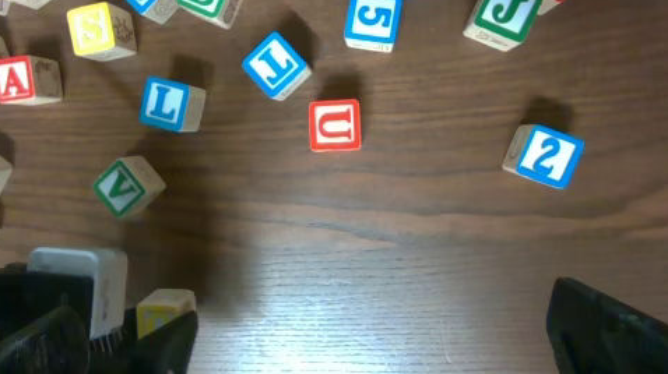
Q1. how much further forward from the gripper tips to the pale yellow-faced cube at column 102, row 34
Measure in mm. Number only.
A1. 230

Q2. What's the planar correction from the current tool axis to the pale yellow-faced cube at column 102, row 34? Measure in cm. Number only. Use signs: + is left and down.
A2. 13.1, -2.7

